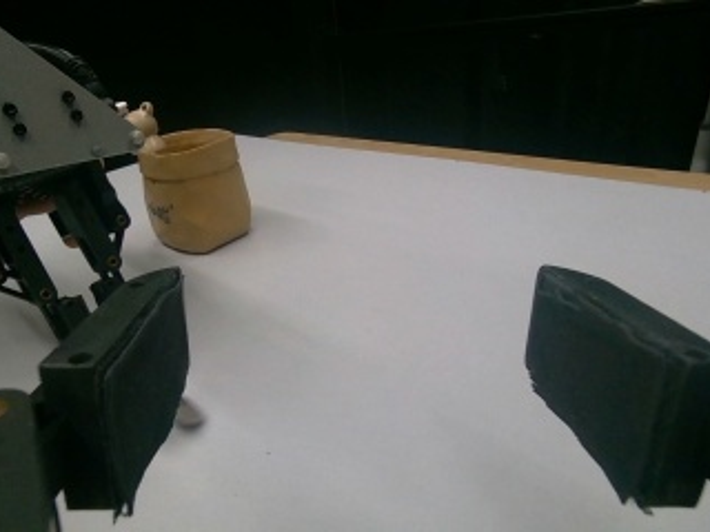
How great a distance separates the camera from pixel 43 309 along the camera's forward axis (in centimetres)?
21.7

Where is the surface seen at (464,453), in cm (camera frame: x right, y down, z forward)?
(4.0, 6.9, 18.0)

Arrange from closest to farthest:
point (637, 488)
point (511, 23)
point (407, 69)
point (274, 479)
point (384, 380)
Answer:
point (637, 488), point (274, 479), point (384, 380), point (511, 23), point (407, 69)

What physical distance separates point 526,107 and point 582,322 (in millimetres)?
1547

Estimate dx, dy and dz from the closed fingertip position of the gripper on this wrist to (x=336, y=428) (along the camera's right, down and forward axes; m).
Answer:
(-0.007, 0.059, 0.081)

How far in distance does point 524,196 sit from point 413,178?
0.106 m

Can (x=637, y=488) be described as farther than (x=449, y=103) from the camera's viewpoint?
No

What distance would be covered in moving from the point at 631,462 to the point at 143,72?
90.9cm

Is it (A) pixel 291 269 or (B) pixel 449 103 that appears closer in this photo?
(A) pixel 291 269

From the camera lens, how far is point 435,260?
31.2cm

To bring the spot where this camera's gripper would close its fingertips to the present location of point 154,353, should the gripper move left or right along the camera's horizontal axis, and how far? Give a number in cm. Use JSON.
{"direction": "left", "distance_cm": 3.2}

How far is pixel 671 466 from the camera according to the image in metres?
0.069

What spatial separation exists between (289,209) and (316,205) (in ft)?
0.077

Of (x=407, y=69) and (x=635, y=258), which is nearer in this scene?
(x=635, y=258)

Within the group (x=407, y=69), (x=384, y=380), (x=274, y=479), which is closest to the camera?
(x=274, y=479)

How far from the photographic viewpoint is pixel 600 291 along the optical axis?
8.6cm

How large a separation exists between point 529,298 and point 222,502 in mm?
183

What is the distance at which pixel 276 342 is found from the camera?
248 millimetres

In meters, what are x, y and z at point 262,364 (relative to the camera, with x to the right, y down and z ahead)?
(-0.045, 0.048, 0.233)

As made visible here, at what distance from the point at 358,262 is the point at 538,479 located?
0.179m

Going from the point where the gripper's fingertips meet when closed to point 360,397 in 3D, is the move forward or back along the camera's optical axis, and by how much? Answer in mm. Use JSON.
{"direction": "forward", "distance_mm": 96}

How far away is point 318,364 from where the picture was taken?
0.755ft

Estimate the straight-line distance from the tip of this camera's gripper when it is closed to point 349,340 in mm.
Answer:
136

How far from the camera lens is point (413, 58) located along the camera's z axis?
1.424 metres

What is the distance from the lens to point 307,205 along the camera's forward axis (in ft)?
1.384

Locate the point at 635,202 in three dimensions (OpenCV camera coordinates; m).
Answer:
(0.200, -0.045, 0.362)

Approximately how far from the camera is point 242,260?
1.101 ft
